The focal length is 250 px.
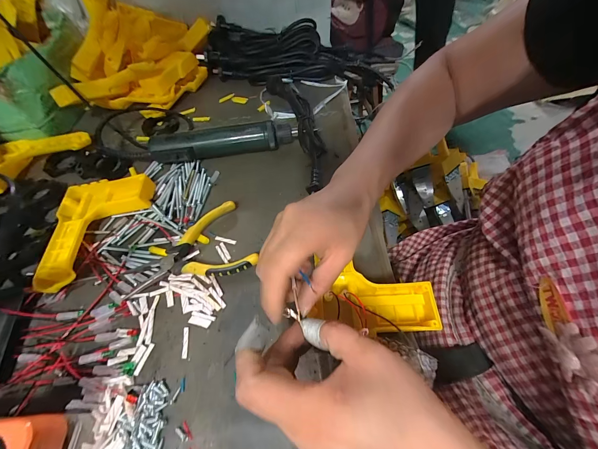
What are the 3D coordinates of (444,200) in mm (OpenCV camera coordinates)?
(593, -98, 1035)

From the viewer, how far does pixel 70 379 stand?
0.783 feet

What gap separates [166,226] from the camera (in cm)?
32.8

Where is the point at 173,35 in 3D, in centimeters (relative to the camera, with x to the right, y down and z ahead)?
(-25.8, -38.8, 52.3)

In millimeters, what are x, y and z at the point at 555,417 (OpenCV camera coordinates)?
(195, 147, 193)

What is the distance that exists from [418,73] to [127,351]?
1.377 feet

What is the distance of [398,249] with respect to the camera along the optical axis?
1.361ft

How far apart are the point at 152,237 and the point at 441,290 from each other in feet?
1.187

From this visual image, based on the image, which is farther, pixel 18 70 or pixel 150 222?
pixel 18 70

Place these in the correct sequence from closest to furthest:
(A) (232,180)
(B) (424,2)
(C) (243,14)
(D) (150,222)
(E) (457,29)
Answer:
(D) (150,222) → (A) (232,180) → (C) (243,14) → (B) (424,2) → (E) (457,29)

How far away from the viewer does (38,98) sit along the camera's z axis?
16.11 inches

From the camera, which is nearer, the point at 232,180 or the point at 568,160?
the point at 568,160

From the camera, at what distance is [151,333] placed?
0.261 m

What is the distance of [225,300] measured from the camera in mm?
272

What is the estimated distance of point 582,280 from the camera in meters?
0.154

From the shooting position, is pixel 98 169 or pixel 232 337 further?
pixel 98 169

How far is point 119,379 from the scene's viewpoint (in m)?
0.234

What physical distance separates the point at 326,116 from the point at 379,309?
323 millimetres

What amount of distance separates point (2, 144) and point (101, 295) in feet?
1.228

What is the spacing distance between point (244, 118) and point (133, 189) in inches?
8.80

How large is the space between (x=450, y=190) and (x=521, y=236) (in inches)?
37.62

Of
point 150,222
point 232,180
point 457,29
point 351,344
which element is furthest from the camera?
point 457,29

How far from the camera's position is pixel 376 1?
0.858 meters
